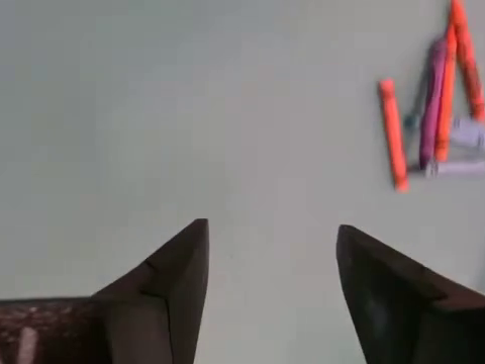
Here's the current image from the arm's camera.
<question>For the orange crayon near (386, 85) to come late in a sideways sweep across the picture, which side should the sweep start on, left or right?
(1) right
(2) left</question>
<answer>2</answer>
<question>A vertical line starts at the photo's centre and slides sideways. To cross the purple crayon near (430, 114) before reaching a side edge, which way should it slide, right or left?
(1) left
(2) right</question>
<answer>2</answer>
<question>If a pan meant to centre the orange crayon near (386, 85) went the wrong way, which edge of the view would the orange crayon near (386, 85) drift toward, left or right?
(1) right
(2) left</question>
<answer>1</answer>
